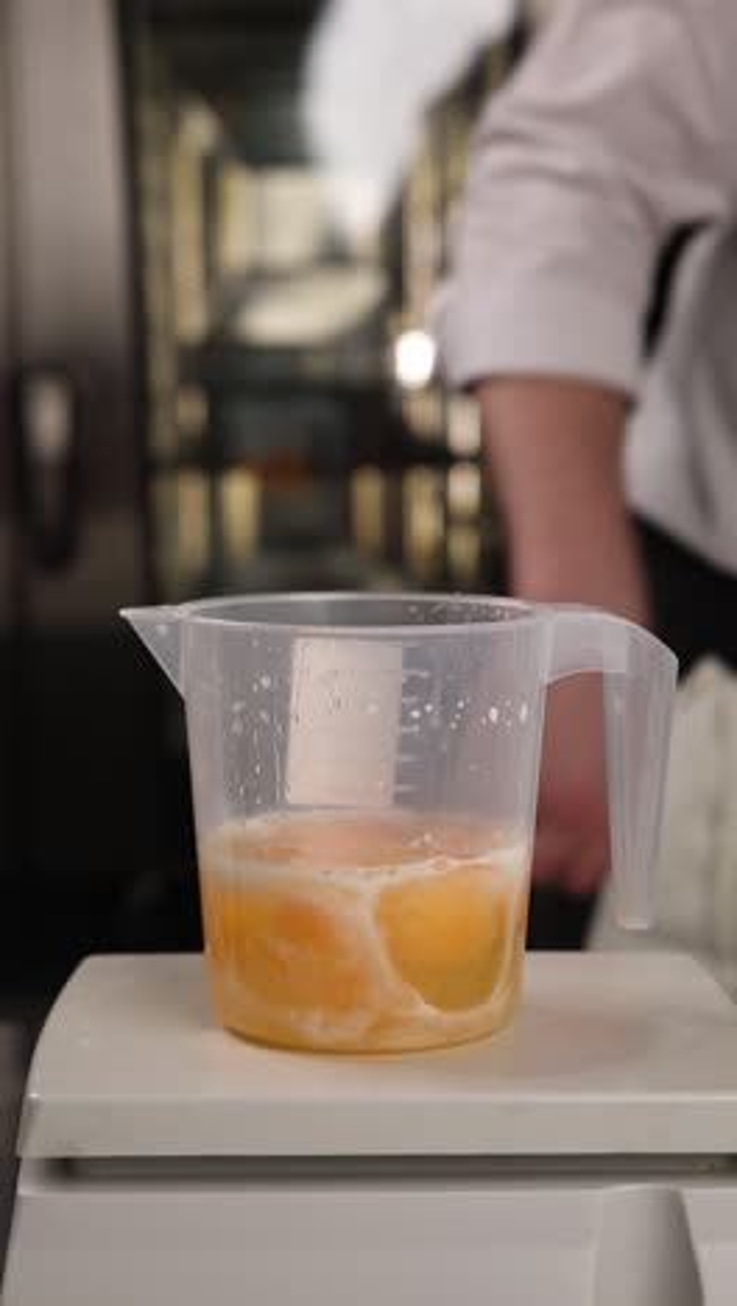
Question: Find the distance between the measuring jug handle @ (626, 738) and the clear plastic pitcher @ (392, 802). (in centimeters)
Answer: About 8.8 cm.

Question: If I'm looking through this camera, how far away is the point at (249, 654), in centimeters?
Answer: 96.3 cm from the camera.

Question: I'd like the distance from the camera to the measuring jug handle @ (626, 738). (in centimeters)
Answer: 99.3 cm.

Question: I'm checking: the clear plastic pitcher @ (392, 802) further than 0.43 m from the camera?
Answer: Yep

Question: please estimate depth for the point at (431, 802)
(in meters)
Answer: Somewhere near 0.971 m.

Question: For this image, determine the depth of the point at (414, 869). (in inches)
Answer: It's about 37.2 in away.

